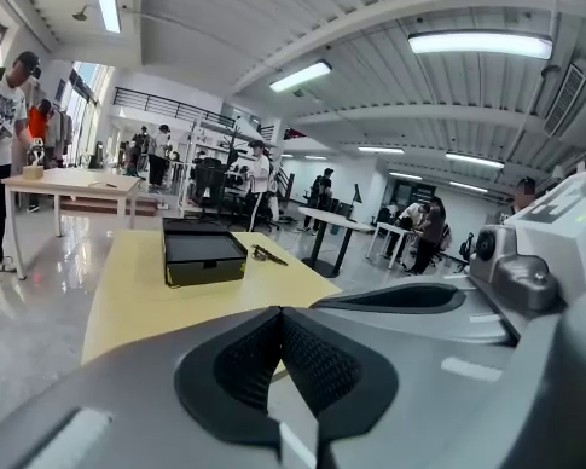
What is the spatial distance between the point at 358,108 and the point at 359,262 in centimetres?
1521.2

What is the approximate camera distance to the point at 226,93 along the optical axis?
1484.0 centimetres

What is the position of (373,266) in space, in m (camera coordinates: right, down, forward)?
(7.570, 3.052, 16.339)

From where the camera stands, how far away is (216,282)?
2334 mm

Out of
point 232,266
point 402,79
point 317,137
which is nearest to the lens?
point 232,266

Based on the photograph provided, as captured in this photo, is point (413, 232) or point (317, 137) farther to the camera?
point (317, 137)

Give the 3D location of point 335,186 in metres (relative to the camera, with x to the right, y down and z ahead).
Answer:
(6.406, -7.145, 26.510)

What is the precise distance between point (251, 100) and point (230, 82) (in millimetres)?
3373

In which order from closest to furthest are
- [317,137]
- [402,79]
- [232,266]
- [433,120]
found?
[232,266]
[402,79]
[433,120]
[317,137]

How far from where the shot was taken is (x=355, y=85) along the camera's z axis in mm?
11912

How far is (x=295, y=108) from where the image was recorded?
58.128ft

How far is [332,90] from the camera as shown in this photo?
13351 mm

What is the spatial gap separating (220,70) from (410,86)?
52.003 ft

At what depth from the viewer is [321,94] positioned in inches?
568.64

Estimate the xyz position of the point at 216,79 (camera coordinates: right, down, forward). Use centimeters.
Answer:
(-721.3, -1484.1, 1312.2)

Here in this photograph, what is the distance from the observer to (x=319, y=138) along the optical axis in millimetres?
23022

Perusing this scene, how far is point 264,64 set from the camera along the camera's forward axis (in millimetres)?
10562

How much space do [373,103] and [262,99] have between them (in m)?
11.54

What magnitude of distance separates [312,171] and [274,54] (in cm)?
1802.1

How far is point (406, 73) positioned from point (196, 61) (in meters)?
16.46

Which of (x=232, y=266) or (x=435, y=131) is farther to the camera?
(x=435, y=131)

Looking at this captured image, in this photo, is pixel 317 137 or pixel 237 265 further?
pixel 317 137

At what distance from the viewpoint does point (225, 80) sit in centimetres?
1335.8
